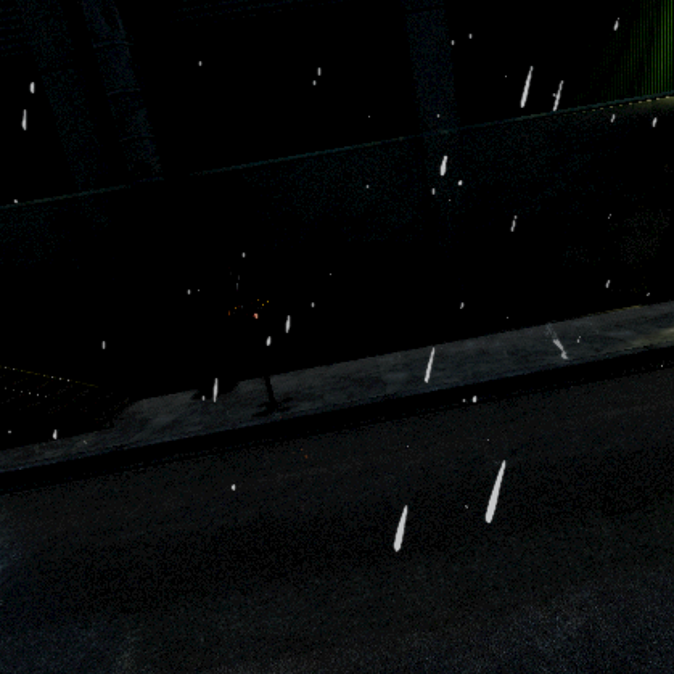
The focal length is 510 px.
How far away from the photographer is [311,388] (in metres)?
11.3

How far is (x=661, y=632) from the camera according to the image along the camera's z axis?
325 centimetres

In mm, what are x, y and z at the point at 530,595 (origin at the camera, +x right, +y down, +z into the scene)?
(1609, 2170, 3923)

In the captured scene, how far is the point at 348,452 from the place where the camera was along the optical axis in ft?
25.9

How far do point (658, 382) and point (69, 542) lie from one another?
923 cm

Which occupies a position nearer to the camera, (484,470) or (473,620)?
(473,620)

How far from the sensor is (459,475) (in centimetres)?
636

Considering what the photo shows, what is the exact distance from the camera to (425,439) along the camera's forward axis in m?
7.77

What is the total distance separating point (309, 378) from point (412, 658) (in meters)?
8.92

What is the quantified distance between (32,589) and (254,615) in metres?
2.97

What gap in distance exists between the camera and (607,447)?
624 cm

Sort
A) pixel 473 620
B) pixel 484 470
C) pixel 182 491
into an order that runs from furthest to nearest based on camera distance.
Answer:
pixel 182 491
pixel 484 470
pixel 473 620

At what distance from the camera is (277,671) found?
12.3 ft

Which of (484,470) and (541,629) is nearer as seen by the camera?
(541,629)

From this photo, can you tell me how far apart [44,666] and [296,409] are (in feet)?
19.6

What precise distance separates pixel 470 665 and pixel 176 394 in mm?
11224

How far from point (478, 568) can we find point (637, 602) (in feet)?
4.39

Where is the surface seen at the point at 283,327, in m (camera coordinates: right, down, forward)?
(-1.33, -0.15, 13.63)

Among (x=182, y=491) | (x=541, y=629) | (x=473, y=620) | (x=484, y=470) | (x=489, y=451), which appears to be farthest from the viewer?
(x=182, y=491)

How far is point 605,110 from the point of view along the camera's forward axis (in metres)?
12.8

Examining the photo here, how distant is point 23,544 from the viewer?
7032mm

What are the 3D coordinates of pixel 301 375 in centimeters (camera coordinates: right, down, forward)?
(-84, 103, 1281)
